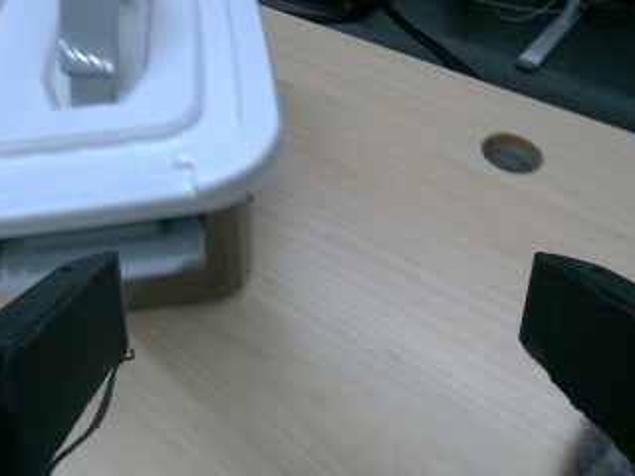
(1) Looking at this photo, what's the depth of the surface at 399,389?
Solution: 251 millimetres
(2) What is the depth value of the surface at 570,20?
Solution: 1671 millimetres
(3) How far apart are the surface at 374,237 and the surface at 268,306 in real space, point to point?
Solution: 93 millimetres
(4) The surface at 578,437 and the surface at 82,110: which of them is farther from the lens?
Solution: The surface at 578,437
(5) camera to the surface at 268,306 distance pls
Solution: 278 millimetres
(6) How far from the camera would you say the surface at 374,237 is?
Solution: 315 millimetres
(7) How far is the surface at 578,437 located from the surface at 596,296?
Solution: 215 millimetres
